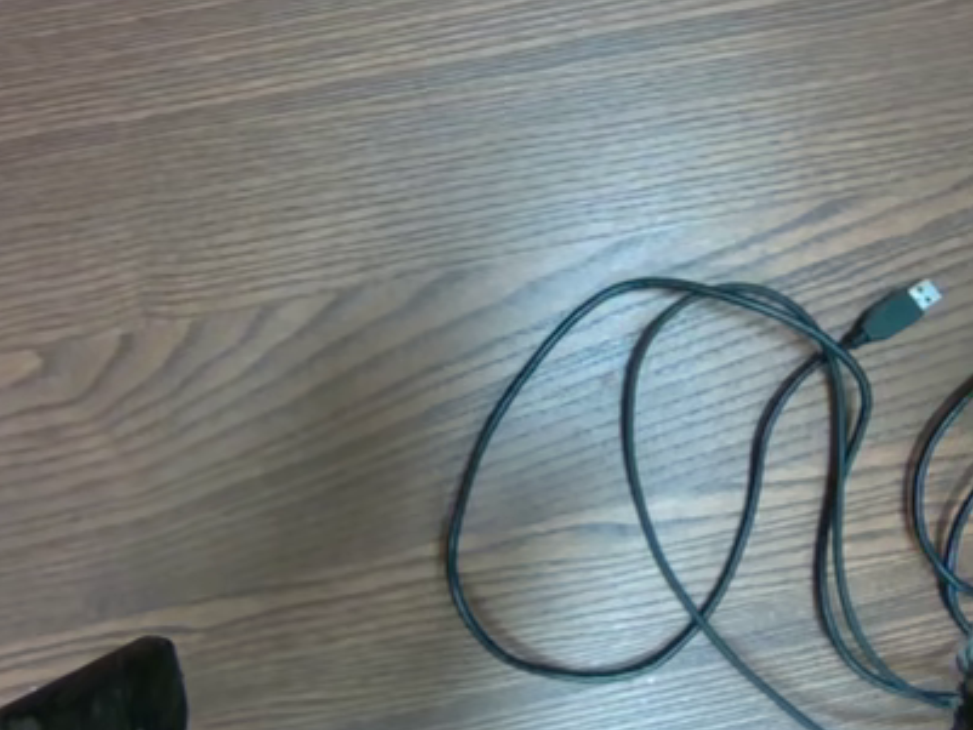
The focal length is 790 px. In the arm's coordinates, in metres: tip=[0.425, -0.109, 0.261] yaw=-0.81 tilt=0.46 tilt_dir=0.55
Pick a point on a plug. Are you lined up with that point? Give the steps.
Plug: at (918, 299)
Going straight down, the gripper lands at: (517, 478)
Error right in the image ≈ 0.185 m
Error up in the image ≈ 0.085 m
Image right, in the arm's axes = (cos(yaw), sin(yaw)) = (cos(-0.81), sin(-0.81)) = (0.689, -0.724)
Image up, in the arm's axes = (-sin(yaw), cos(yaw)) = (0.724, 0.689)
Move = error right × image right + error up × image up = 0.185 × (0.689, -0.724) + 0.085 × (0.724, 0.689) = (0.189, -0.075) m
Target = tip + move = (0.425, -0.109) + (0.189, -0.075) = (0.614, -0.184) m
Length of the move = √(0.189² + (-0.075)²) = 0.203 m
Lined up (within 0.02 m)? 0.203 ≥ 0.02, so no
